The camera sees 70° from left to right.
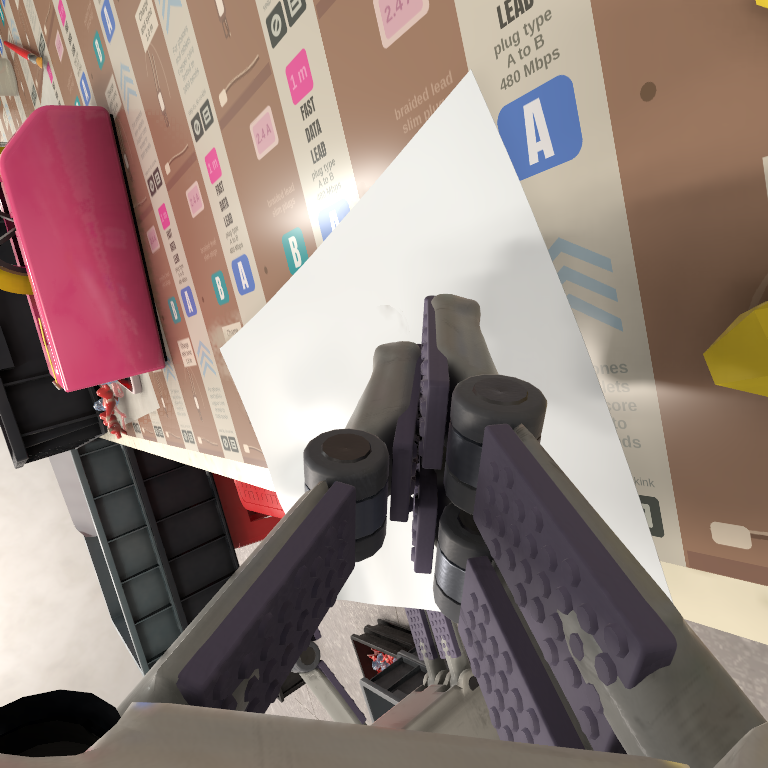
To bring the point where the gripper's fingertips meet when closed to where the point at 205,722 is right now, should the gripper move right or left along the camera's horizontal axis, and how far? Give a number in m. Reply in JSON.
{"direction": "left", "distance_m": 0.022}

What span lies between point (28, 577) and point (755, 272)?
476.7 centimetres

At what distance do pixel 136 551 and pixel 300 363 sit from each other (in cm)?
120.9

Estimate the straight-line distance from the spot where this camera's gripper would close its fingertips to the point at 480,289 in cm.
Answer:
6.3

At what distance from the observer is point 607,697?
0.171ft

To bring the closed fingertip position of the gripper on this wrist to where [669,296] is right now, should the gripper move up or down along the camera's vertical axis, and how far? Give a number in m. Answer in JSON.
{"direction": "up", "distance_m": 0.026}

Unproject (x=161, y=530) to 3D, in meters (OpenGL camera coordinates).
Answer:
(-0.538, -0.354, -1.322)

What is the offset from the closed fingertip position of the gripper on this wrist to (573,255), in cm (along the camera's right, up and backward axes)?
(4.3, 4.0, -2.1)

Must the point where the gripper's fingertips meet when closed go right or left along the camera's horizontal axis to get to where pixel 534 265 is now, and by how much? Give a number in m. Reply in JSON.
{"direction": "right", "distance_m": 0.034}

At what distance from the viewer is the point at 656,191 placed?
0.425ft

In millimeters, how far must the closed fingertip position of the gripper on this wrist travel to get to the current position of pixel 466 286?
66

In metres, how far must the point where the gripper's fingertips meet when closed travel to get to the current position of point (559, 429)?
0.055

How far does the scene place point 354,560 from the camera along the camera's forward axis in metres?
0.094

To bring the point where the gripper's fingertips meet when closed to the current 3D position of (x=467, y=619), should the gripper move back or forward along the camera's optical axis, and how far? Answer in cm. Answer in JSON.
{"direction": "back", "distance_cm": 3.9}

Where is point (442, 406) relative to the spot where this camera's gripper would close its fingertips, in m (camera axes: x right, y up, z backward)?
(0.001, 0.001, 0.037)

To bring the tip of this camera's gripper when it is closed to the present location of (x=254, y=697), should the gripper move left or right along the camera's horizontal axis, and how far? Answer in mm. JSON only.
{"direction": "left", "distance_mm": 25}

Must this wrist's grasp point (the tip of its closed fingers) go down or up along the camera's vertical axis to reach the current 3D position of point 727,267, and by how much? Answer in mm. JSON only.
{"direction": "up", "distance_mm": 31}

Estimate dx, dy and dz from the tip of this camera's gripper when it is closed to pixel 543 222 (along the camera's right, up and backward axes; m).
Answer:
(0.037, 0.051, -0.025)

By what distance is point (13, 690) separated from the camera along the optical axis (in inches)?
149.58

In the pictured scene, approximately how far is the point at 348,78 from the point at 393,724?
307 millimetres
